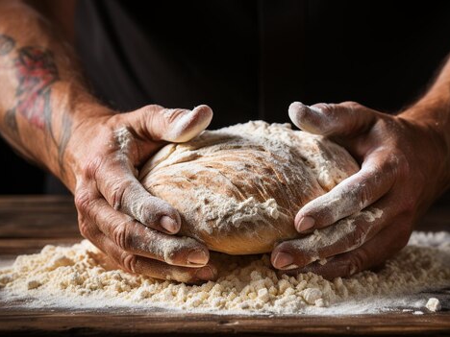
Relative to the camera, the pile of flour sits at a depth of 74.2 centimetres.
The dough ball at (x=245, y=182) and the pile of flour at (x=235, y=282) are 7.5 centimetres apart.
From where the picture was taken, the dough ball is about 76.1 centimetres away.
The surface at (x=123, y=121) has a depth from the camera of 82.4 centimetres.
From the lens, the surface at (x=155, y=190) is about 77.0 centimetres away.
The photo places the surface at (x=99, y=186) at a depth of 78.8 centimetres.
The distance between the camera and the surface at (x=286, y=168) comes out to 78.0 centimetres.
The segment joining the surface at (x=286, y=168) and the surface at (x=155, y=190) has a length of 10.0 centimetres.
